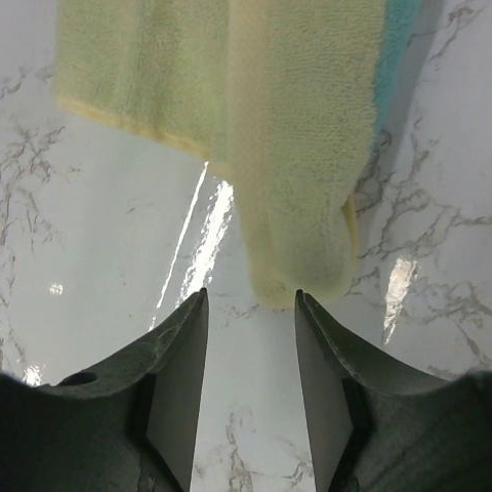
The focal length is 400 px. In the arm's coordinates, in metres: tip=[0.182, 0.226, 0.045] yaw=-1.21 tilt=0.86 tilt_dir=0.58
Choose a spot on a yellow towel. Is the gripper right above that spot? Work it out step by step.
Yellow towel: pixel (255, 86)
Where the gripper would land: (264, 293)
Error right in the picture ≈ 0.004 m
Error up in the picture ≈ 0.079 m
Picture right, in the arm's axes = (cos(yaw), sin(yaw)) = (cos(-1.21), sin(-1.21)) = (0.353, -0.936)
Picture up, in the arm's axes = (-sin(yaw), cos(yaw)) = (0.936, 0.353)
Move = error right * picture right + error up * picture up = 0.004 * (0.353, -0.936) + 0.079 * (0.936, 0.353) = (0.075, 0.024) m
Goal = tip + move = (0.182, 0.226) + (0.075, 0.024) = (0.257, 0.250) m
Length of the move = sqrt(0.075^2 + 0.024^2) = 0.079 m
Lined up (within 0.02 m)? 0.079 >= 0.02, so no
